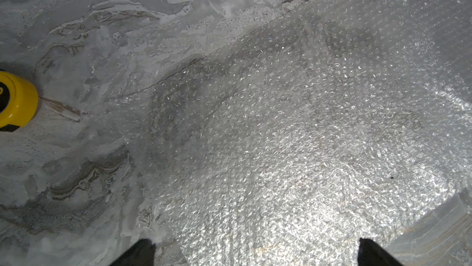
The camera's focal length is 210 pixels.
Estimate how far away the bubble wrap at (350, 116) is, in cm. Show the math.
Real size ≈ 30.3 cm
Edges: (291, 12), (411, 224)
Size in the image = √((411 - 291)² + (224 - 12)²) = 244 px
Depth = focal length · real size / size in the image = 210 · 30.3 / 244 = 26.1 cm
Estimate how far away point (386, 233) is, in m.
0.26
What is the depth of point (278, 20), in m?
0.29
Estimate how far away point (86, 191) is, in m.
0.24
